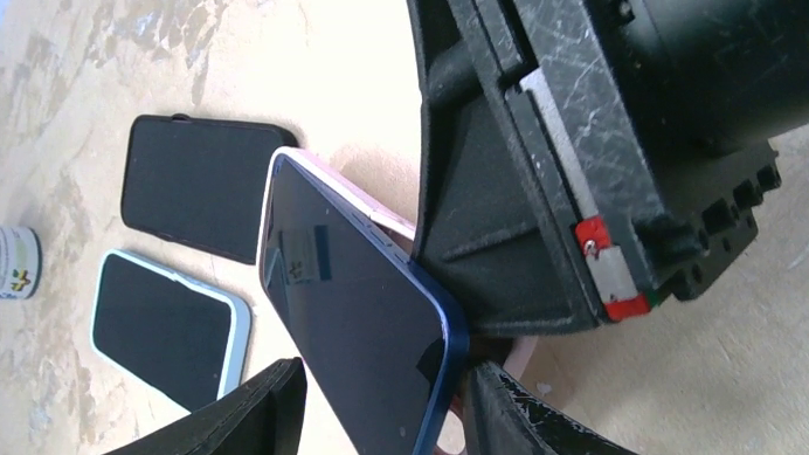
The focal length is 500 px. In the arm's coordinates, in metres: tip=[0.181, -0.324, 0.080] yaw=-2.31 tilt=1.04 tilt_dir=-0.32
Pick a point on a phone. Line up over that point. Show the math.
Phone: pixel (374, 323)
Where the gripper would land: (386, 366)
Gap right in the image: about -0.006 m
Gap up in the image: about 0.013 m
Image right, in the arm's axes = (cos(yaw), sin(yaw)) = (cos(-2.31), sin(-2.31)) = (-0.674, -0.739)
Image up, in the arm's axes = (-sin(yaw), cos(yaw)) = (0.739, -0.674)
Move = gap right * image right + gap up * image up = -0.006 * (-0.674, -0.739) + 0.013 * (0.739, -0.674) = (0.014, -0.004) m
Target = tip + move = (0.181, -0.324) + (0.014, -0.004) = (0.195, -0.328) m
Length of the move = sqrt(0.014^2 + (-0.004)^2) = 0.015 m
Lined up before moving (within 0.02 m)? 0.015 < 0.02, so yes
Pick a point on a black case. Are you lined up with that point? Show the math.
Black case: pixel (227, 231)
Where the gripper would land: (386, 366)
Gap right in the image: about -0.149 m
Gap up in the image: about 0.063 m
Image right, in the arm's axes = (cos(yaw), sin(yaw)) = (cos(-2.31), sin(-2.31)) = (-0.674, -0.739)
Image up, in the arm's axes = (-sin(yaw), cos(yaw)) = (0.739, -0.674)
Move = gap right * image right + gap up * image up = -0.149 * (-0.674, -0.739) + 0.063 * (0.739, -0.674) = (0.147, 0.068) m
Target = tip + move = (0.181, -0.324) + (0.147, 0.068) = (0.328, -0.256) m
Length of the move = sqrt(0.147^2 + 0.068^2) = 0.162 m
Lined up (within 0.02 m)? 0.162 >= 0.02, so no
